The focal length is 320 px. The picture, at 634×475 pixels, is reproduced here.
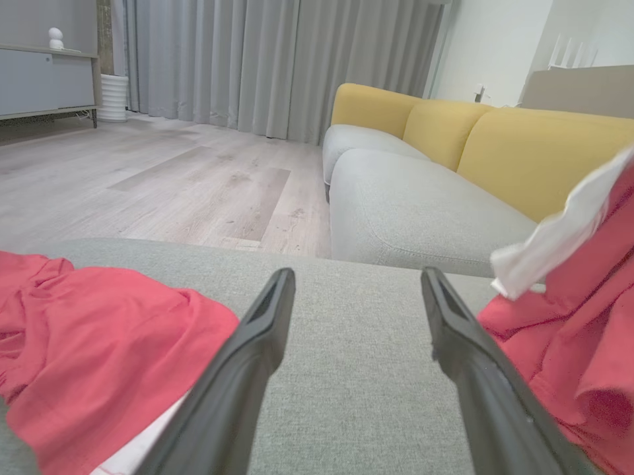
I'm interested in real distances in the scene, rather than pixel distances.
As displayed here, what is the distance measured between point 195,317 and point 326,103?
3.60 metres

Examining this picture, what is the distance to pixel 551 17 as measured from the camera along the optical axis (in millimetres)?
1490

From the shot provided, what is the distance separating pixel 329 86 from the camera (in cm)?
344.8

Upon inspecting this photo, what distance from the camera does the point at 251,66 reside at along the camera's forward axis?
340.0cm

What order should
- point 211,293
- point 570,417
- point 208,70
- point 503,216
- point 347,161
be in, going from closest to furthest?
1. point 570,417
2. point 211,293
3. point 503,216
4. point 347,161
5. point 208,70

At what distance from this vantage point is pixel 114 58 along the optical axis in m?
3.00

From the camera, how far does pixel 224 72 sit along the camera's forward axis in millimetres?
3430

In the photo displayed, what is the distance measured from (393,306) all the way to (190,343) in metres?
0.19

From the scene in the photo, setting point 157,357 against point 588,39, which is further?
point 588,39

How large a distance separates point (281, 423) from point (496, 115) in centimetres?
156.6

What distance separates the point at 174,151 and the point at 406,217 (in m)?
2.09

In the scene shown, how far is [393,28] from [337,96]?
1203 mm

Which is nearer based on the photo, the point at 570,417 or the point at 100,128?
the point at 570,417

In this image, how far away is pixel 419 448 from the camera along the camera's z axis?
186 millimetres

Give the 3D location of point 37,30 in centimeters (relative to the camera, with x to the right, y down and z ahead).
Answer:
(-186.1, -138.9, 231.1)

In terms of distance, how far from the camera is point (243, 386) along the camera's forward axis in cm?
6.8

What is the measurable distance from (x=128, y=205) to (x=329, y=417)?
143.9 centimetres

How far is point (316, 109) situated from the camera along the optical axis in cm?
353.9

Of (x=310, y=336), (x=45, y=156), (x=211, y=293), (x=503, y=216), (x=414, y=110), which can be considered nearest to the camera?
(x=310, y=336)

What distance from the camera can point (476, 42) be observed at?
2.29 metres

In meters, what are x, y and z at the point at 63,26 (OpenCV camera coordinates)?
(-1.837, -1.531, 2.510)

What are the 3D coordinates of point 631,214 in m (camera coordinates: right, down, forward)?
(0.178, -0.014, 0.161)

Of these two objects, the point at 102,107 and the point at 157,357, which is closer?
the point at 157,357
